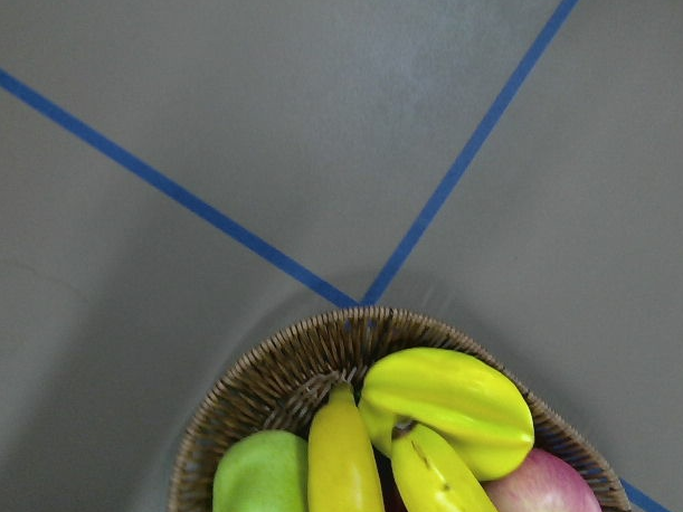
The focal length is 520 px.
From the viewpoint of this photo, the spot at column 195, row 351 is 13.5 inches away.
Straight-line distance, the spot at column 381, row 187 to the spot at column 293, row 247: 3.0 inches.
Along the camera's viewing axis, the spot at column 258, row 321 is 13.7 inches out.
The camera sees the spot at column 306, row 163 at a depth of 14.0 inches.
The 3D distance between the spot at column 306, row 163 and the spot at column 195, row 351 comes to 5.8 inches.
